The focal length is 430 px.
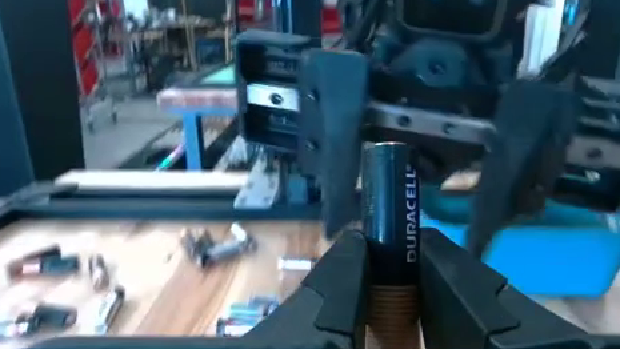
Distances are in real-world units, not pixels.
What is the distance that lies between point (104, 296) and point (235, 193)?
0.762ft

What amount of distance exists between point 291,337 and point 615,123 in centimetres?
16.6

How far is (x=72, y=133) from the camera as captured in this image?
3.219 metres

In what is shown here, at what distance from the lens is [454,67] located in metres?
0.180

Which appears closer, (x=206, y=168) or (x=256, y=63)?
(x=256, y=63)

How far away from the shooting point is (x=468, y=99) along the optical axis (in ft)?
0.588

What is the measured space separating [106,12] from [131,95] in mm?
952

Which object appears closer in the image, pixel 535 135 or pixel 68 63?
pixel 535 135

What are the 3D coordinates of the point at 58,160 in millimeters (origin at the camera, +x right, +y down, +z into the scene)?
(-1685, -93, 3087)

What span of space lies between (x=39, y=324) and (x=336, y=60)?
14.54 inches

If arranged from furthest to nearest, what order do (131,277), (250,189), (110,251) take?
(250,189) > (110,251) > (131,277)

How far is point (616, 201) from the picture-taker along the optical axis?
176 millimetres

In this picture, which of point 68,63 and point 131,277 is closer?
point 131,277

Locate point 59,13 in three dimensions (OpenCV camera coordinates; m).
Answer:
(-1.637, -1.056, 3.011)

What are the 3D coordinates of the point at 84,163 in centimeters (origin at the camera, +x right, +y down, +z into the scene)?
(-165.6, -8.3, 337.8)

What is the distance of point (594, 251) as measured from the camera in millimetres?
351

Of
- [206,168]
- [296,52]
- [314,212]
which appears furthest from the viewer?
[206,168]

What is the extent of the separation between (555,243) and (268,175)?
1.365 ft

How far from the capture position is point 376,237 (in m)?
0.096

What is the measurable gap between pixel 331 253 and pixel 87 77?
5214 mm

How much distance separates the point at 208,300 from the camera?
416mm

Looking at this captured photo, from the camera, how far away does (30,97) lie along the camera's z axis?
9.264ft

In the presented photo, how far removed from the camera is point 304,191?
0.574 meters
